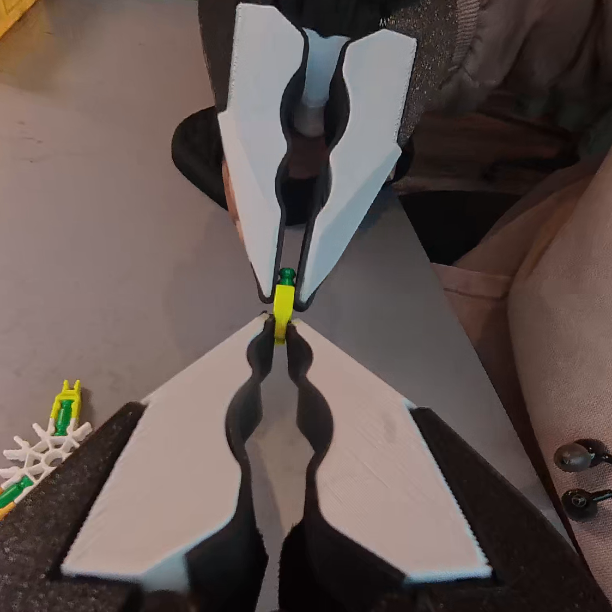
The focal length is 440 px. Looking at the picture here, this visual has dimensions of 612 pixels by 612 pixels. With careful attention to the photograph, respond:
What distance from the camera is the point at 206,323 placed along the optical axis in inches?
9.05

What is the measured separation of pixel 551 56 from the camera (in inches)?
13.26

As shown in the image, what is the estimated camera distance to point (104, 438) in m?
0.082

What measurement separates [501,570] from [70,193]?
0.982 ft

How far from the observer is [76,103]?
350 millimetres

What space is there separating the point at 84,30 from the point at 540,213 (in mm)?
428

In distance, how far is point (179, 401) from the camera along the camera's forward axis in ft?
0.309

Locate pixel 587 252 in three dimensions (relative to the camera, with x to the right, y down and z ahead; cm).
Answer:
(12.7, -2.0, 21.4)

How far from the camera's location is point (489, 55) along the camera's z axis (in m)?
0.305

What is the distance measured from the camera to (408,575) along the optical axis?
0.059 meters

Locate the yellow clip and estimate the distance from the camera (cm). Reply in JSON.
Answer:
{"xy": [282, 306], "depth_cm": 14.9}

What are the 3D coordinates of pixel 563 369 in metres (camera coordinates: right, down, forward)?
(0.115, 0.032, 0.203)

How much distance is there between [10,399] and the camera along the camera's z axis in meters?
0.178
